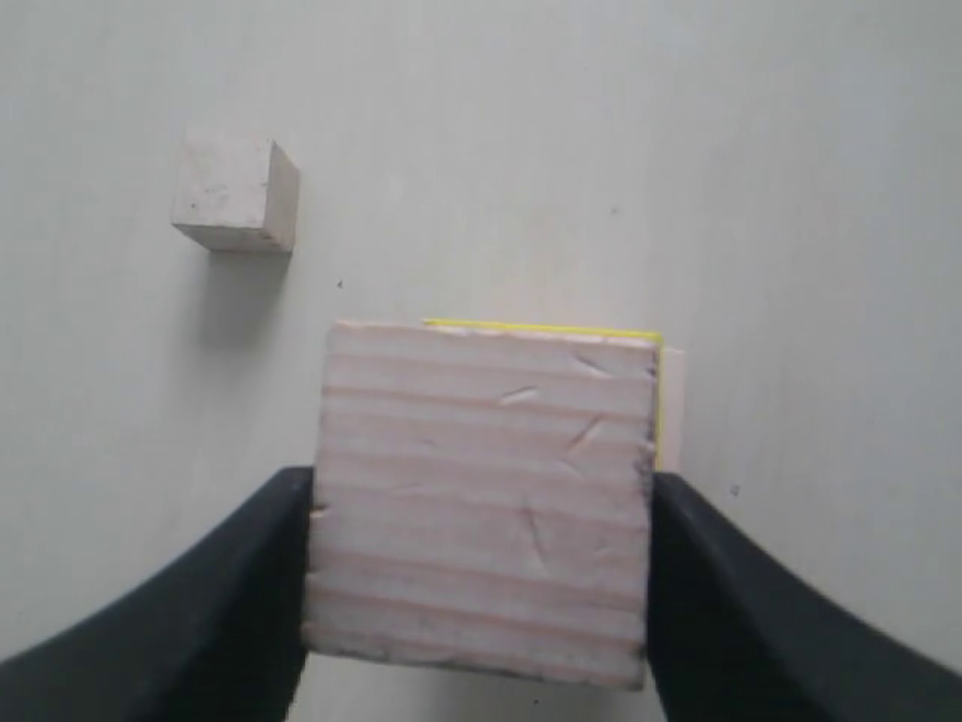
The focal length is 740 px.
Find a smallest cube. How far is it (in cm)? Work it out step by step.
Location: (238, 184)
Edge pixels: (177, 188), (296, 198)
Apparent span = √((296 − 177)² + (198 − 188)²) = 119 px
True span ≈ 5.0 cm
Depth = focal length × true span / apparent span = 740 × 5.0 / 119 = 31.1 cm
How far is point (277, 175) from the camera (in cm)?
31.3
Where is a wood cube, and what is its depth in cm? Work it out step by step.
Location: (483, 522)
Edge pixels: (315, 494), (648, 514)
Apparent span = √((648 − 315)² + (514 − 494)²) = 334 px
True span ≈ 4.6 cm
Depth = focal length × true span / apparent span = 740 × 4.6 / 334 = 10.2 cm
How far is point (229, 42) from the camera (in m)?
0.357
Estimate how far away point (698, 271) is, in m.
0.323
